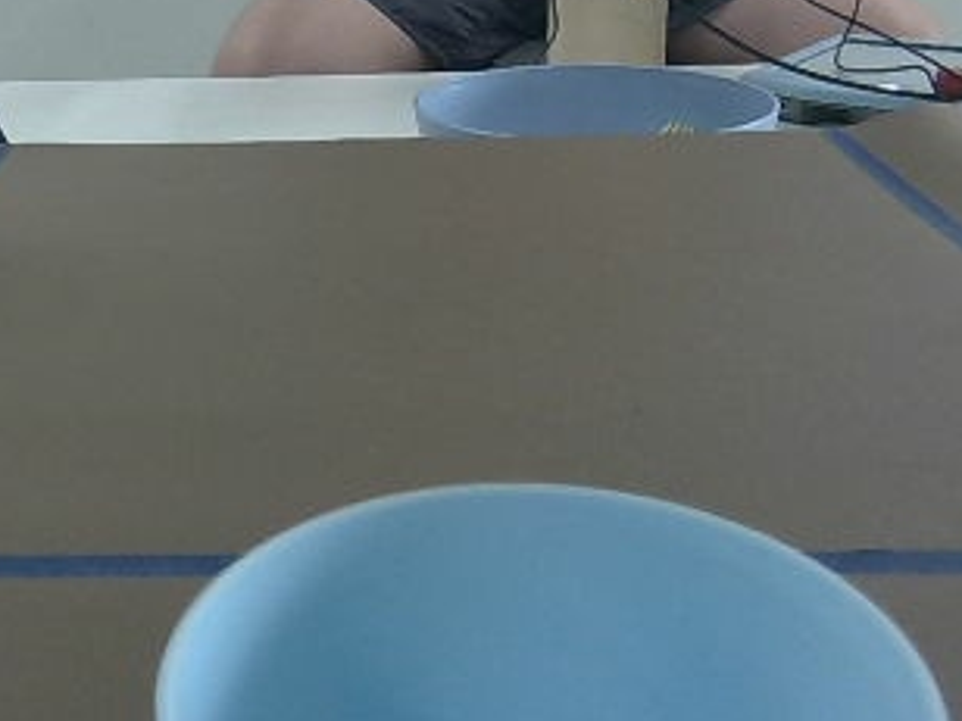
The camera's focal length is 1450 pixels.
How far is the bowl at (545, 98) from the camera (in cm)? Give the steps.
Physical size ≈ 19.6 cm
Edge pixels: (416, 101), (776, 101)
Apparent size = 776 − 416 = 360 px
Depth = focal length × physical size ÷ apparent size = 1450 × 19.6 ÷ 360 = 78.9 cm
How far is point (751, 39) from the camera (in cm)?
145.8
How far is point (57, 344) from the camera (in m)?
0.464
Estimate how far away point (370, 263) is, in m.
0.530
